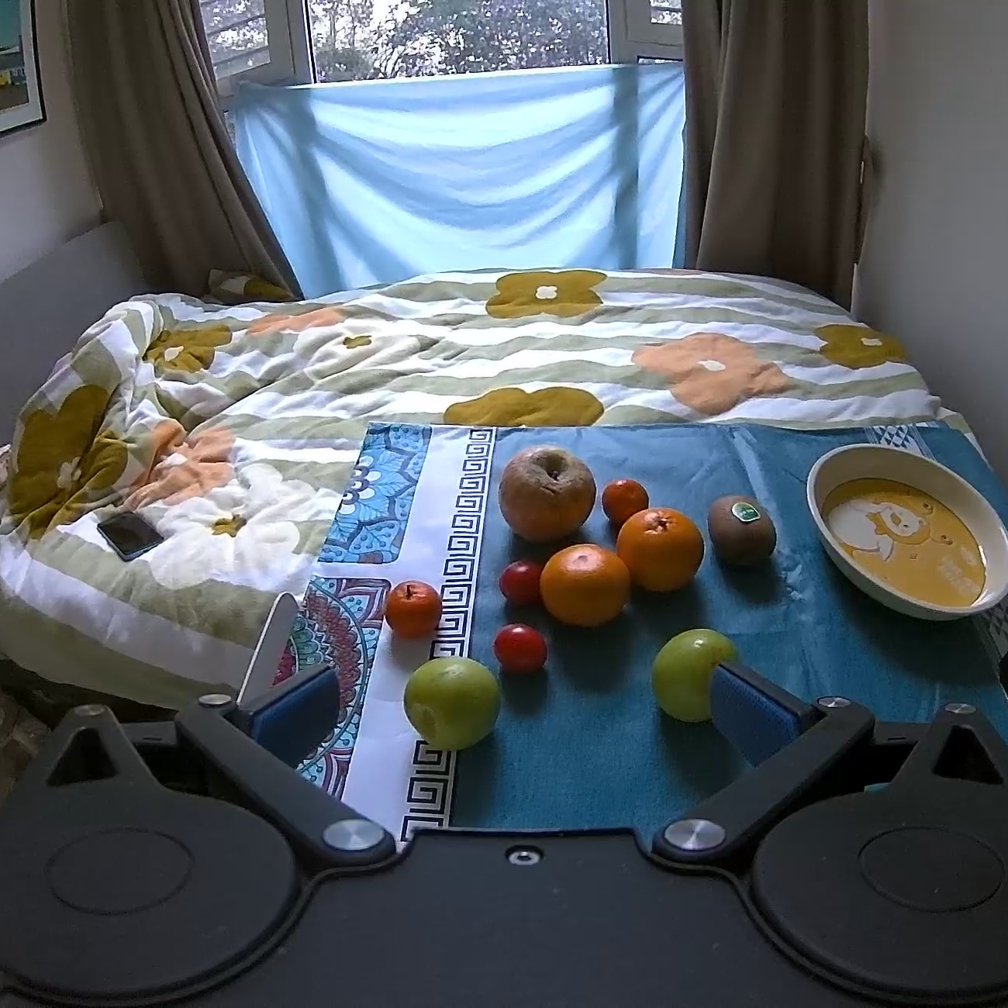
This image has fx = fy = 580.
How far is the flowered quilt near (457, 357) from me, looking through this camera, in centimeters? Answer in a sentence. The range from the camera to the flowered quilt near (457, 357) is 109 centimeters.
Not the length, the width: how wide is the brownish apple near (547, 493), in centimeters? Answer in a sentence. The width across the brownish apple near (547, 493) works out to 7 centimeters.
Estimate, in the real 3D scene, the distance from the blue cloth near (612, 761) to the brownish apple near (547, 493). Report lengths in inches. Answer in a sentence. The straight-line distance between the blue cloth near (612, 761) and the brownish apple near (547, 493) is 7 inches.
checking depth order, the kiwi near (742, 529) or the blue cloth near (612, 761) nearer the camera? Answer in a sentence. When the kiwi near (742, 529) and the blue cloth near (612, 761) are compared by distance to the camera, the closer is the blue cloth.
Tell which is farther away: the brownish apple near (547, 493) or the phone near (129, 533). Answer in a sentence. Given the brownish apple near (547, 493) and the phone near (129, 533), the farther one from the lens is the phone.
